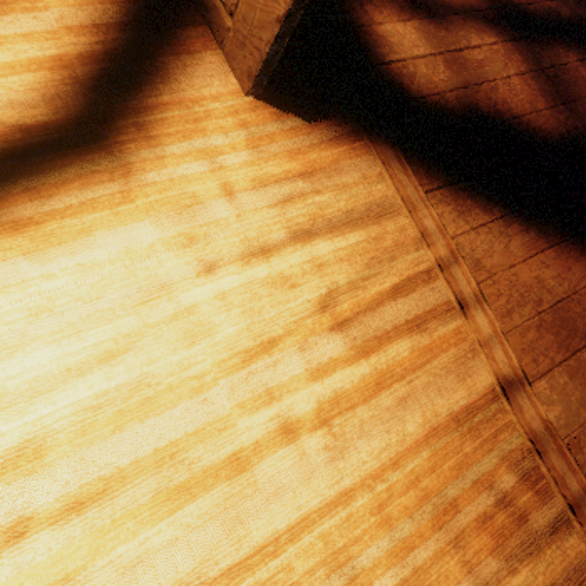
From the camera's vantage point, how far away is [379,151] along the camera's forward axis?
249 centimetres

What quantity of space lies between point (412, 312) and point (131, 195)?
122 cm

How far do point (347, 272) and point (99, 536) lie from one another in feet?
4.18

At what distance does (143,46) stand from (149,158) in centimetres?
55

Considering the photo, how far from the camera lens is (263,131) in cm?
226

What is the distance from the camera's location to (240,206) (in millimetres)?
2105

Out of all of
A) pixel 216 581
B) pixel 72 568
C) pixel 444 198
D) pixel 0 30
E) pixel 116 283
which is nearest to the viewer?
pixel 72 568

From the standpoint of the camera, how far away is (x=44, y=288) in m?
1.72

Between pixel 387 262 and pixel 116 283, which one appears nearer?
pixel 116 283

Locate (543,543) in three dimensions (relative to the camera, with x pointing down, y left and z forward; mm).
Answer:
(953, -959, 2162)

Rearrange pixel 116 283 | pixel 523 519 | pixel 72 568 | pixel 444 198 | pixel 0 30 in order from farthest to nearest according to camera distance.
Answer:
pixel 444 198 → pixel 523 519 → pixel 0 30 → pixel 116 283 → pixel 72 568

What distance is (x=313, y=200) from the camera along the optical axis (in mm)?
2250

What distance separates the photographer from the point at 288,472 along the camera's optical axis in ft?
6.07

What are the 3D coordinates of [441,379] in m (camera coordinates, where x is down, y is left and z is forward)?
(0.34, -0.60, 2.21)

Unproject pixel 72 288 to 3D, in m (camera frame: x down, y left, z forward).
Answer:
(-0.02, 0.73, 1.76)

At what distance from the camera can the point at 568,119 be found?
126 inches

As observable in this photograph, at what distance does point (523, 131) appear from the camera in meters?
3.01

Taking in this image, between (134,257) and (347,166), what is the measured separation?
1.05 meters

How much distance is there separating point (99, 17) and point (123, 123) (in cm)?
53

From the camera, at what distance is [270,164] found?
2.22 meters

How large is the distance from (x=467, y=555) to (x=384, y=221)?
4.34 feet

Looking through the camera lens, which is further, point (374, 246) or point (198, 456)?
point (374, 246)

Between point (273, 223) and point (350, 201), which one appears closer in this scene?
point (273, 223)
